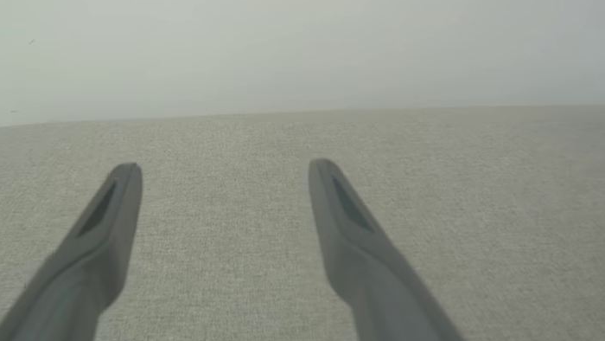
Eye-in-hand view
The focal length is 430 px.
The picture puts point x=520, y=84 at a depth of 70cm.
The real-world distance between point x=333, y=145 and point x=520, y=84 is approximately 45cm.
Of point x=572, y=312 and point x=386, y=141, the camera is closer to point x=572, y=312.
Point x=543, y=157 has a depth from the camera of 39cm.
Comparing point x=150, y=90 and point x=333, y=145, the smaller distance from the camera belongs to point x=333, y=145.
